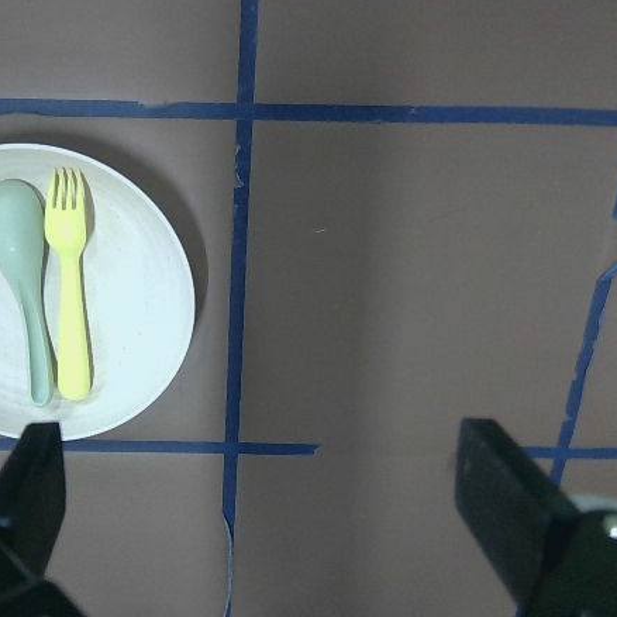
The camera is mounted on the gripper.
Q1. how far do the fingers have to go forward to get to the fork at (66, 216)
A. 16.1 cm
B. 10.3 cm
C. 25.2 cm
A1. C. 25.2 cm

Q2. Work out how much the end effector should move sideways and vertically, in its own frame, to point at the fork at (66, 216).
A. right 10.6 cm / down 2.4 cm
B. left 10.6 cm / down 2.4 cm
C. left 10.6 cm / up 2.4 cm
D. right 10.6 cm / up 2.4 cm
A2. C. left 10.6 cm / up 2.4 cm

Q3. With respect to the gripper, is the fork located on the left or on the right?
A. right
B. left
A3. B. left

